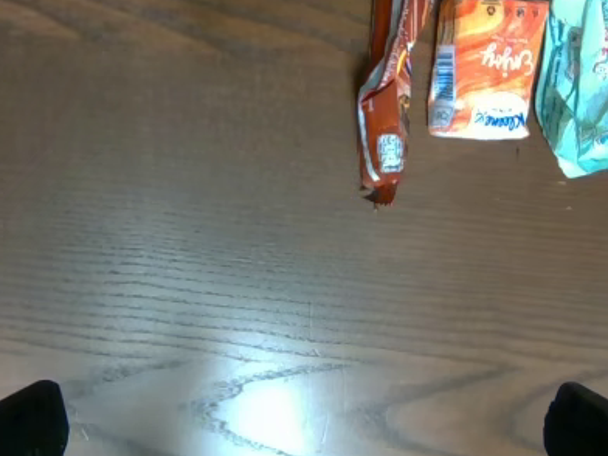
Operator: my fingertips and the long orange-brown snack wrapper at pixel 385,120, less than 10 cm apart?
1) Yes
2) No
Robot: 2) No
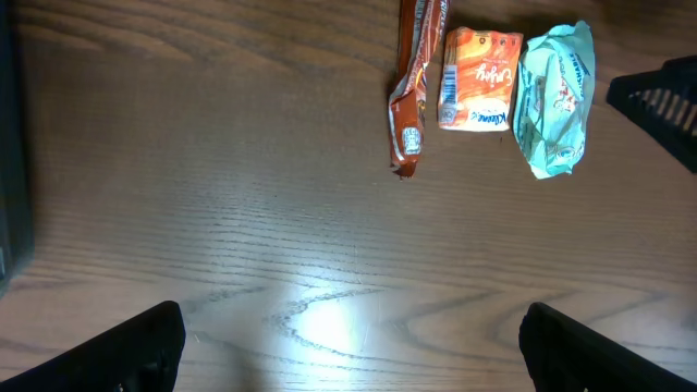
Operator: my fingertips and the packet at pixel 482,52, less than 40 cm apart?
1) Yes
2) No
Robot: 1) Yes
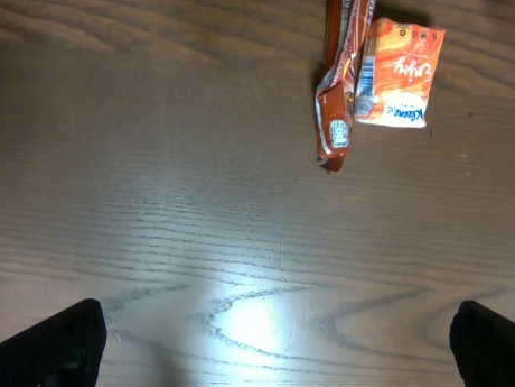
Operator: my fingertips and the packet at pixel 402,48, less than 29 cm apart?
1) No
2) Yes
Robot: 2) Yes
